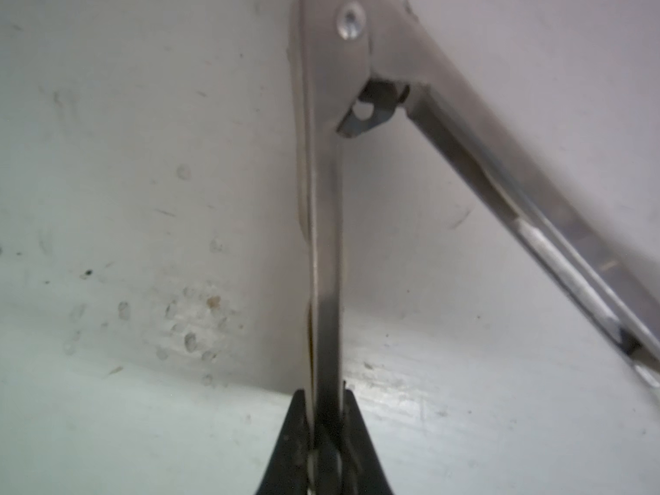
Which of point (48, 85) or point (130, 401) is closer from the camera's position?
point (48, 85)

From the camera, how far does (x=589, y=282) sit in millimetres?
95

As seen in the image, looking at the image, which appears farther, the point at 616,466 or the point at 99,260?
the point at 616,466

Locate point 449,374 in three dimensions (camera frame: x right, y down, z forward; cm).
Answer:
(4.1, 4.1, 10.3)

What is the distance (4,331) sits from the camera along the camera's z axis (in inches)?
3.42

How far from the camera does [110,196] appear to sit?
0.263ft

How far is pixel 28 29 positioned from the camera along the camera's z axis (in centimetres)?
7.0

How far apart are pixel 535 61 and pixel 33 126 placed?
5.41 inches

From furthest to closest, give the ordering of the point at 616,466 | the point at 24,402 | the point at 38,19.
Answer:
the point at 616,466, the point at 24,402, the point at 38,19

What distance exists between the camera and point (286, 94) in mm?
79

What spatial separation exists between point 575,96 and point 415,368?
0.300 feet

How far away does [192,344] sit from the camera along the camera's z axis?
93mm

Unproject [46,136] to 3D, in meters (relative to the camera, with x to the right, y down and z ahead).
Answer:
(-0.075, -0.028, 0.075)

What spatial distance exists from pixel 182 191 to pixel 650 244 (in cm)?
14.8

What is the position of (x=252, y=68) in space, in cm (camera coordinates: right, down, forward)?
(-2.1, -4.5, 7.7)

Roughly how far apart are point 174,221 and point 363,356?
0.235 ft

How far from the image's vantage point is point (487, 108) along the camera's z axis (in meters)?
0.082

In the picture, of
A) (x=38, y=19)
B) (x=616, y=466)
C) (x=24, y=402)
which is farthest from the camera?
(x=616, y=466)

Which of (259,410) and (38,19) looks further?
(259,410)

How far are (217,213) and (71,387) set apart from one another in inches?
2.83

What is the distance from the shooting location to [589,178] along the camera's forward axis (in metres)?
0.091

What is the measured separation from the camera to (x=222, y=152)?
8.0 centimetres

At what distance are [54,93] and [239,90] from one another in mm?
47
